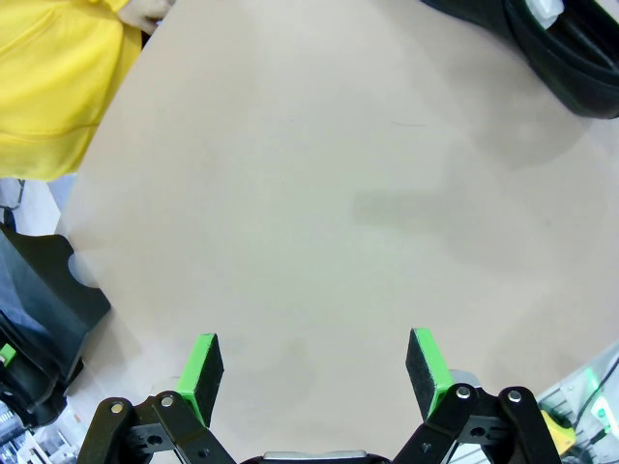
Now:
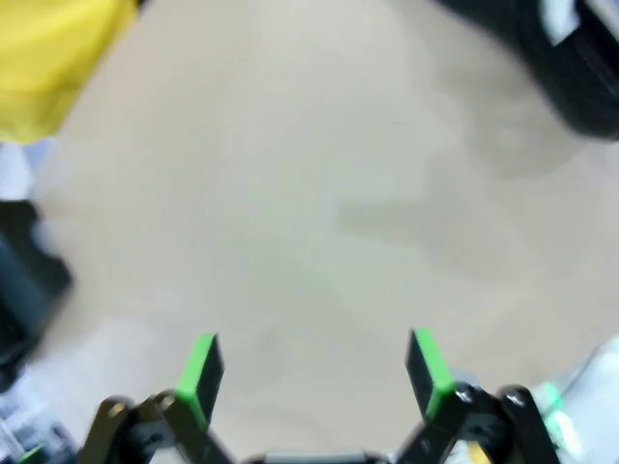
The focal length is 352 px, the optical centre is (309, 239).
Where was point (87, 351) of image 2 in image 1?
[127, 376]
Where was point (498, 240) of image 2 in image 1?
[516, 231]
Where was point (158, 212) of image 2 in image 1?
[185, 236]
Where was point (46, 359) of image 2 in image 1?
[88, 388]
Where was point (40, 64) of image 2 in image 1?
[57, 105]
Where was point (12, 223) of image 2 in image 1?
[44, 258]
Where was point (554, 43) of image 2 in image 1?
[545, 27]
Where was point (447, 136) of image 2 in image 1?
[453, 135]
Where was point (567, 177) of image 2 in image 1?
[577, 160]
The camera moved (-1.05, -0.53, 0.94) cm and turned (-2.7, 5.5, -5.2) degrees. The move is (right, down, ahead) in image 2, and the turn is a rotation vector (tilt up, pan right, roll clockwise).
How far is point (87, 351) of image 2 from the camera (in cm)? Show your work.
In image 1: (127, 376)
Lens distortion: too large to triangulate
Estimated depth ≈ 47.9 cm
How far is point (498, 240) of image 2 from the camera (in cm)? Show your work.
In image 1: (516, 231)
Lens distortion: too large to triangulate
Estimated depth ≈ 27.3 cm
